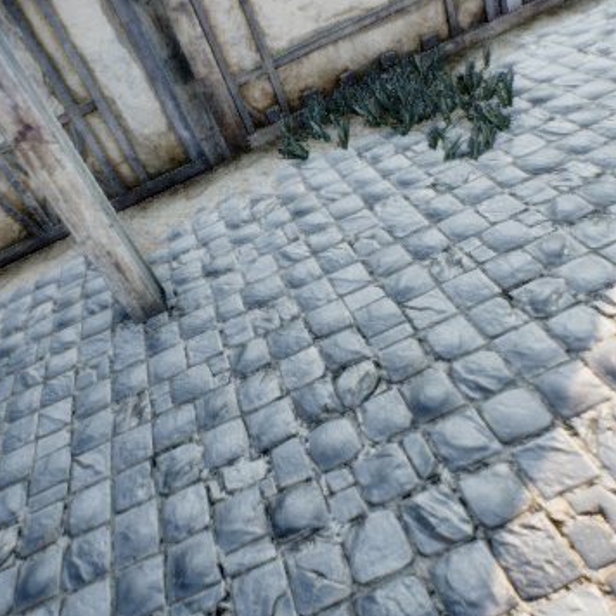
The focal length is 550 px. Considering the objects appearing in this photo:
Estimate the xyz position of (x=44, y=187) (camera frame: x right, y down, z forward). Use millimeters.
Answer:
(-1540, -704, 3032)

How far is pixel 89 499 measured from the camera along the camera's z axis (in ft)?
9.43

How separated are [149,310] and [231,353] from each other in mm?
819

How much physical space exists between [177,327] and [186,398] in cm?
63

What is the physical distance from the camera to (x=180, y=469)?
2827 mm

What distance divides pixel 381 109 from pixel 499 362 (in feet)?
9.14

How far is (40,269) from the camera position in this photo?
4.88m

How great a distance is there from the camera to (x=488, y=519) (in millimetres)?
2242

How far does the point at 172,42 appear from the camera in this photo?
14.5ft

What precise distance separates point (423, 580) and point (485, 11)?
196 inches

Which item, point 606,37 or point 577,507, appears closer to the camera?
point 577,507

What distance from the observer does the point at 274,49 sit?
15.6 ft

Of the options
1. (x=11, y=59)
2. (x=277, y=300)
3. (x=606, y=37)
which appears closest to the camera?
(x=11, y=59)

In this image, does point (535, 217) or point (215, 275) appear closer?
point (535, 217)

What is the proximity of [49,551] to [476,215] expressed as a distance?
2968 millimetres

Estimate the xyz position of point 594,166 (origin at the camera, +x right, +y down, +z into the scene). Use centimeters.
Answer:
(173, -88, 346)

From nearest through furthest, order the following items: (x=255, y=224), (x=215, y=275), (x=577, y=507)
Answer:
1. (x=577, y=507)
2. (x=215, y=275)
3. (x=255, y=224)

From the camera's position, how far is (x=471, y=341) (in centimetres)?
283

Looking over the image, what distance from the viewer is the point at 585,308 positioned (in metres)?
2.76

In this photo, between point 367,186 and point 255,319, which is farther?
point 367,186

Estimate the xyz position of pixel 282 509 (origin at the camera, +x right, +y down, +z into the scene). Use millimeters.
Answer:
(-122, 847, 2516)

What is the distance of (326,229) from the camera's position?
3887mm

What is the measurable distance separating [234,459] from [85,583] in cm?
83
